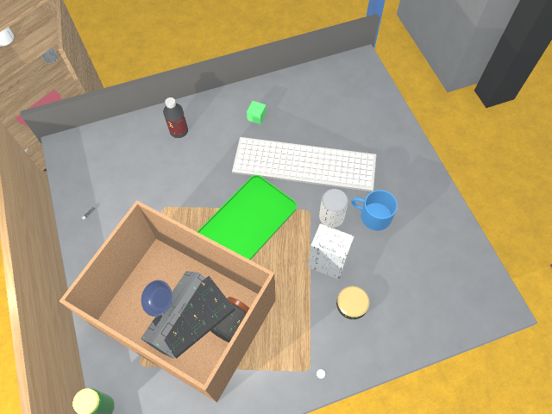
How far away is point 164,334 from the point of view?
1.262 metres

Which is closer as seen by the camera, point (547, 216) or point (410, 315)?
point (410, 315)

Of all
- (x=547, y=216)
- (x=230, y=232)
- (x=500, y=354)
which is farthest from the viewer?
(x=547, y=216)

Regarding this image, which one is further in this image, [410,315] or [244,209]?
[244,209]

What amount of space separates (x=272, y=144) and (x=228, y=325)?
60.2 cm

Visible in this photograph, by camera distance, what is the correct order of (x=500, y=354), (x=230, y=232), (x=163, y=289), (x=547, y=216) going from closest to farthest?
(x=163, y=289)
(x=230, y=232)
(x=500, y=354)
(x=547, y=216)

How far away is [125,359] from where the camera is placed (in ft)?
4.365

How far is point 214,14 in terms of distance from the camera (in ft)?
9.132

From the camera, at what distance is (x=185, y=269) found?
1438mm

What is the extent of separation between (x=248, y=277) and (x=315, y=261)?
191 millimetres

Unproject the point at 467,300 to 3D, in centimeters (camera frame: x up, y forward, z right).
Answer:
(-25.5, 139.2, 52.2)

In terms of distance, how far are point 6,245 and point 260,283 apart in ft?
2.169

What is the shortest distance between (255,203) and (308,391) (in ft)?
1.811

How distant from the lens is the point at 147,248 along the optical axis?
1.461m

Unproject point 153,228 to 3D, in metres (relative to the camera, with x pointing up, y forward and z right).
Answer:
(-0.061, 1.409, -0.338)

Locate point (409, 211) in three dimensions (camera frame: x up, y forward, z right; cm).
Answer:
(-1.4, 151.7, 39.5)

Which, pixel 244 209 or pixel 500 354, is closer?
pixel 244 209

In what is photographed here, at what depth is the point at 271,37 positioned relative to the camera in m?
2.701

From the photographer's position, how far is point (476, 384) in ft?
6.229

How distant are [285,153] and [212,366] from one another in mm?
669

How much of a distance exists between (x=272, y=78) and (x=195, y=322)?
896mm

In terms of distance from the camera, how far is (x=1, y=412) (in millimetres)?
1870

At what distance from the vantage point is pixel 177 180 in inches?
61.93
